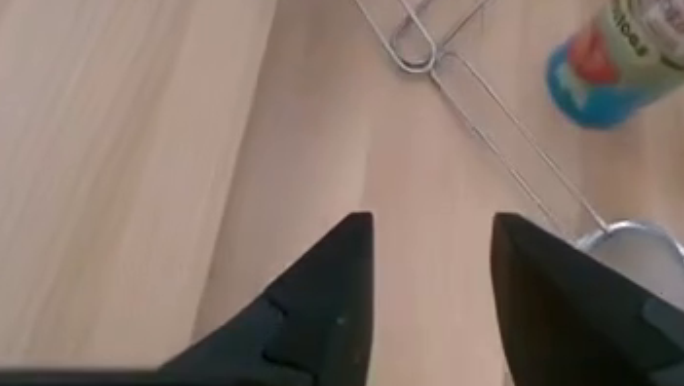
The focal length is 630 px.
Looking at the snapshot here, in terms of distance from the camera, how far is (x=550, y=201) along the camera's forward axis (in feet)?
1.28

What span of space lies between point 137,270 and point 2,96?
0.338 ft

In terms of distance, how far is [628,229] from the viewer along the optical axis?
365 millimetres

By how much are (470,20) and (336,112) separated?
120 mm

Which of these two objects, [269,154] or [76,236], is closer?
[76,236]

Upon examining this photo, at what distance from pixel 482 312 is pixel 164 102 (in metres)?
0.21

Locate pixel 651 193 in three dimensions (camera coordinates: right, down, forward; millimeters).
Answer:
(207, 1, 409)

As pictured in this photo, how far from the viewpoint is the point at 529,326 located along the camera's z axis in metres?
0.09

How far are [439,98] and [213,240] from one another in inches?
6.91

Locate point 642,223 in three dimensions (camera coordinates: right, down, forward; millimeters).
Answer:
(179, 18, 367)

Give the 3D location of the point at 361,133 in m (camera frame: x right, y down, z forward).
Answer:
(0.012, -0.036, 0.379)

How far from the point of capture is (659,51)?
32.5cm

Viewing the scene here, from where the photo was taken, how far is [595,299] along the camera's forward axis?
74 mm

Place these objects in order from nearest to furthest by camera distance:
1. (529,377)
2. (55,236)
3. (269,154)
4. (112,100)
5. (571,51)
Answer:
(529,377)
(55,236)
(112,100)
(269,154)
(571,51)

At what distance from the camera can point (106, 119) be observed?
0.998 feet

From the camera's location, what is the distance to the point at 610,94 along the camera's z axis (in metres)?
0.37

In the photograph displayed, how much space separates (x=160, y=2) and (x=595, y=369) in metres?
0.31

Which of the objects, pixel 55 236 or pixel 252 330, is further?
pixel 55 236

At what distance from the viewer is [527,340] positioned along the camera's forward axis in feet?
0.29

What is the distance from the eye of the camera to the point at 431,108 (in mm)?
393

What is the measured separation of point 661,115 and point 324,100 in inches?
9.50

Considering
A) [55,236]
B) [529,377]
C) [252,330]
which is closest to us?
[252,330]

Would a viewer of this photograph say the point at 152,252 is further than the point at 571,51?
No
